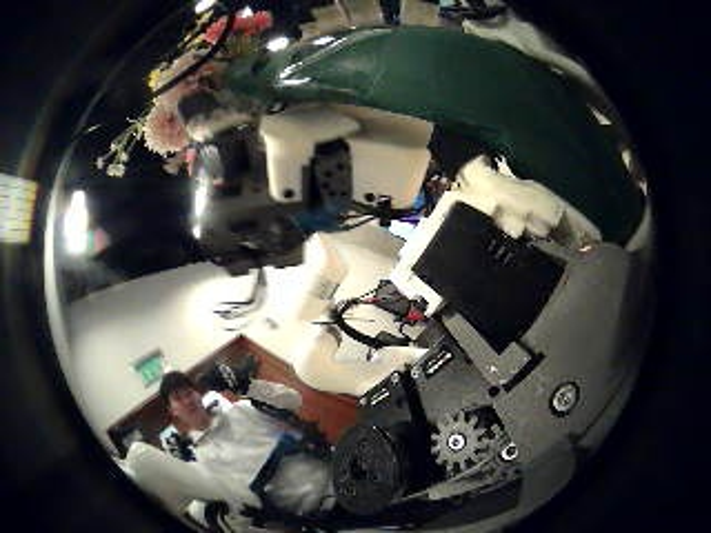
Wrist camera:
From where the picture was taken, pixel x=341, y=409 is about 4.1ft away.
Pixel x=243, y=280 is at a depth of 6.4ft.
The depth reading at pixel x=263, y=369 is 4.2ft.
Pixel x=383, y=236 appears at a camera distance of 9.3ft.
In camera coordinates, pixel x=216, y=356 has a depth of 3.4ft.
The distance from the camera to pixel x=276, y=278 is 7.0ft.
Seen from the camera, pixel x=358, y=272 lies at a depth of 8.7ft.
